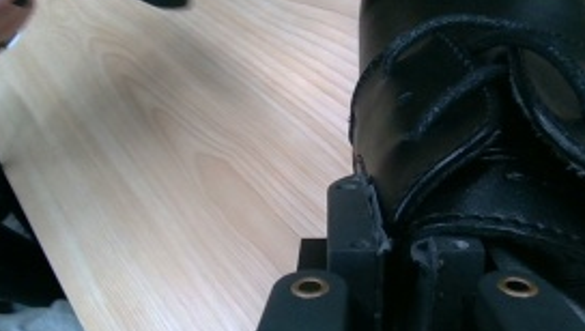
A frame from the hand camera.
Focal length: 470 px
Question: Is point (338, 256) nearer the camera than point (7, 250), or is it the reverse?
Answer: point (338, 256)

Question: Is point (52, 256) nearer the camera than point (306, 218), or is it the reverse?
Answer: point (306, 218)

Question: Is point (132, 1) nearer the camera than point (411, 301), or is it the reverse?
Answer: point (411, 301)

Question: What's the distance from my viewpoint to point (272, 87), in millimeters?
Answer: 273 millimeters

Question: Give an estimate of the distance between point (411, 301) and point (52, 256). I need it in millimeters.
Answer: 316 millimeters

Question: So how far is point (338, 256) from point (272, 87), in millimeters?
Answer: 207 millimeters

